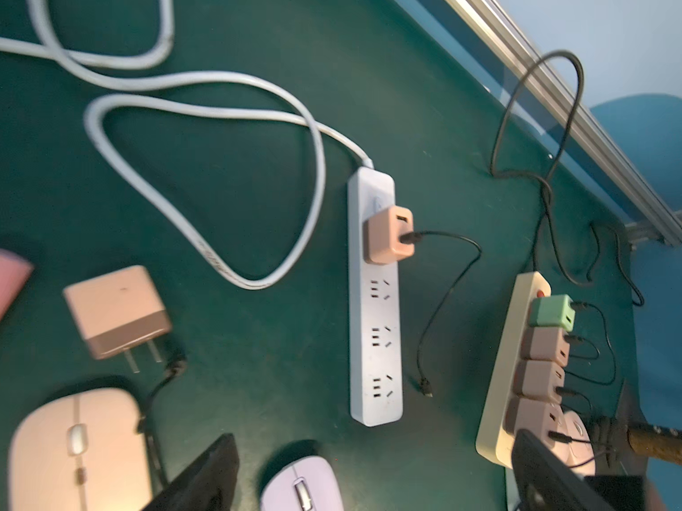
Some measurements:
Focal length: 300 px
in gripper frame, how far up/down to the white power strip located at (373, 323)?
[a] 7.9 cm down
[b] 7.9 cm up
[a] 7.9 cm down

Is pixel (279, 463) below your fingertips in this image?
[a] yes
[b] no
[a] yes

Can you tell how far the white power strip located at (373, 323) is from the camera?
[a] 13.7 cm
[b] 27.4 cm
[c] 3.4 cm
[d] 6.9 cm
[b] 27.4 cm

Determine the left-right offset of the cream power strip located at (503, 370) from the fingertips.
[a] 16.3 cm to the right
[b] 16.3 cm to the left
[a] 16.3 cm to the right

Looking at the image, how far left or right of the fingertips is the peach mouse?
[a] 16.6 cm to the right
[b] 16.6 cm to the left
[b] 16.6 cm to the left

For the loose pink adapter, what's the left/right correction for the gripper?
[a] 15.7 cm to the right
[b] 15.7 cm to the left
[b] 15.7 cm to the left

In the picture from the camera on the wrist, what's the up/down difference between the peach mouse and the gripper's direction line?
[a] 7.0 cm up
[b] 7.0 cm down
[b] 7.0 cm down

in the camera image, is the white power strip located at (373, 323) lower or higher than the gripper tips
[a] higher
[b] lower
[a] higher

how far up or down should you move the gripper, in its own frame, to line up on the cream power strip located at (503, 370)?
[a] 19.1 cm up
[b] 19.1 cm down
[b] 19.1 cm down

